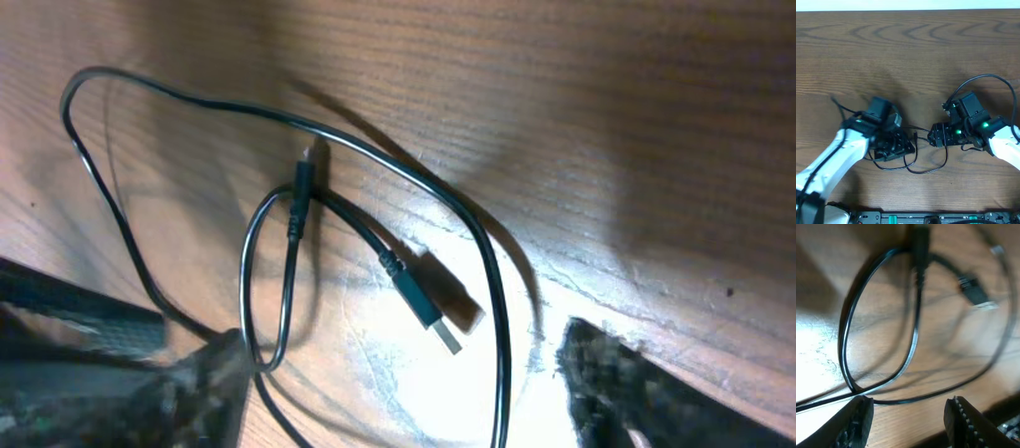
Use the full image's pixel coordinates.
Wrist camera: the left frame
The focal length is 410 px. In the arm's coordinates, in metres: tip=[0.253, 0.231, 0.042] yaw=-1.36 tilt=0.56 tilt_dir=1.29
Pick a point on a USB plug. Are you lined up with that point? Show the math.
USB plug: pixel (420, 298)
Where the gripper would land: (468, 298)
Gap right in the image ~ -0.014 m
Gap up in the image ~ 0.001 m
Image right, in the arm's axes = (cos(yaw), sin(yaw)) = (cos(-1.36), sin(-1.36)) = (0.209, -0.978)
Image up, in the arm's axes = (-sin(yaw), cos(yaw)) = (0.978, 0.209)
Move = gap right * image right + gap up * image up = -0.014 * (0.209, -0.978) + 0.001 * (0.978, 0.209) = (-0.002, 0.014) m
New position = tip + move = (0.253, 0.231) + (-0.002, 0.014) = (0.251, 0.245) m
Length of the move = sqrt((-0.002)**2 + 0.014**2) = 0.014 m
Lined up (within 0.02 m)? 0.014 < 0.02, so yes
